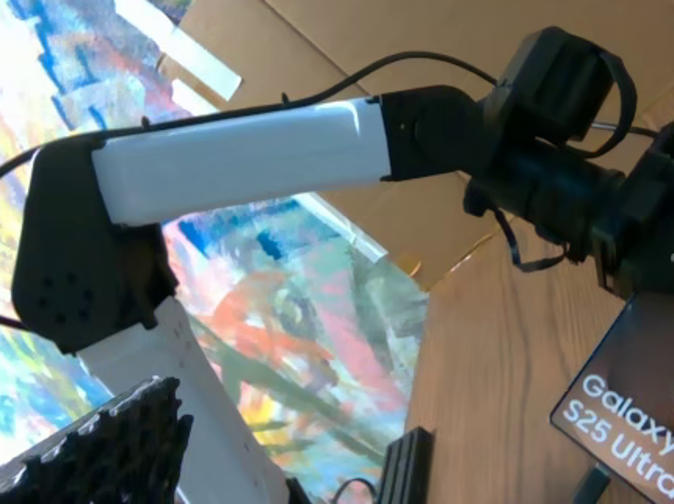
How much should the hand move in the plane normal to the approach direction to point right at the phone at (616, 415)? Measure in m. 0.115 meters right / 0.148 meters down
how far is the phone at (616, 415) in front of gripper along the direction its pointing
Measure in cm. approximately 14.3 centimeters
